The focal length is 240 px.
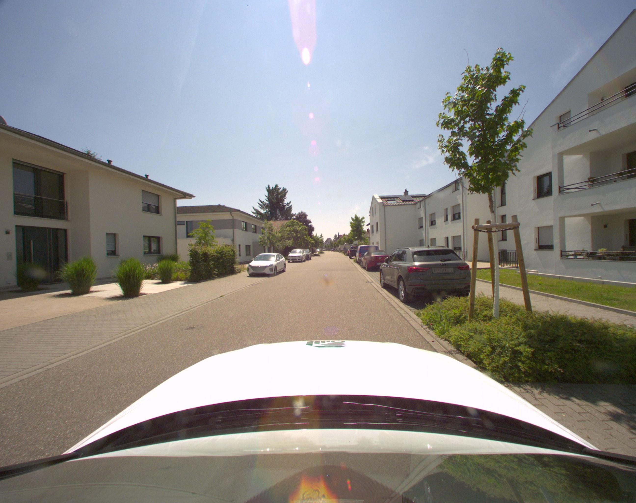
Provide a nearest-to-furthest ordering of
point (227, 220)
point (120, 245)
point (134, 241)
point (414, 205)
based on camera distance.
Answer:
point (120, 245)
point (134, 241)
point (227, 220)
point (414, 205)

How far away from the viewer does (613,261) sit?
352 inches

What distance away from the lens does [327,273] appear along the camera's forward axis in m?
16.0

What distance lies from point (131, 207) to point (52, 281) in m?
5.14

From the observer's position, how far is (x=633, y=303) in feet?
18.1

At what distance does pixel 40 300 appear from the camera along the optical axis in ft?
25.6

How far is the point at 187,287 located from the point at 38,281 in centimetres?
505

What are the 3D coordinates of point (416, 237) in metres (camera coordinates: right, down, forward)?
(12.85, -1.72, 32.52)

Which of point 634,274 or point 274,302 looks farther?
point 634,274

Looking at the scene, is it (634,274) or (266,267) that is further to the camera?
(266,267)

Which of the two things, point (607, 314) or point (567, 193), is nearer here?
point (607, 314)

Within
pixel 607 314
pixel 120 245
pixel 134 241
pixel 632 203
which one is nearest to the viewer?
pixel 607 314

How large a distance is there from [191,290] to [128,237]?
7.26 m

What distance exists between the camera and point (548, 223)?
42.2 feet

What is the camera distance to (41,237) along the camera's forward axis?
10.7m

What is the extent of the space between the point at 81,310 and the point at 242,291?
475 centimetres

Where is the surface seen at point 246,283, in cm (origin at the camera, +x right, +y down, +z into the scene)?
(-393, 171, 1237)

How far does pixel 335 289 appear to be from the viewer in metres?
9.42

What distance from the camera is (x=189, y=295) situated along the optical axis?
30.4 feet

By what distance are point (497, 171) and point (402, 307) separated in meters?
3.76

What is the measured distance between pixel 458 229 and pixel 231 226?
971 inches

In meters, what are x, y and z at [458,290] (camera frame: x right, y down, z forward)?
(3.53, 1.04, 6.14)

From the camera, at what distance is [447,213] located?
79.5 ft
